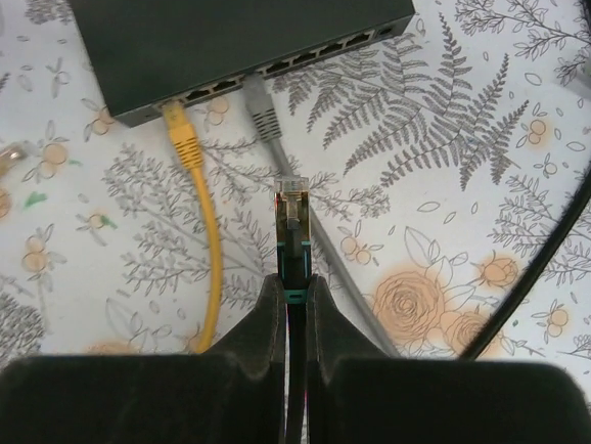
more distant of the surface at (169, 162) / the surface at (344, 368) = surface at (169, 162)
the surface at (339, 122) to the surface at (549, 49) dist (cm) = 12.4
measured depth of the surface at (339, 122) (cm) = 22.3
the surface at (546, 182) distance from viewpoint (cm) = 22.4
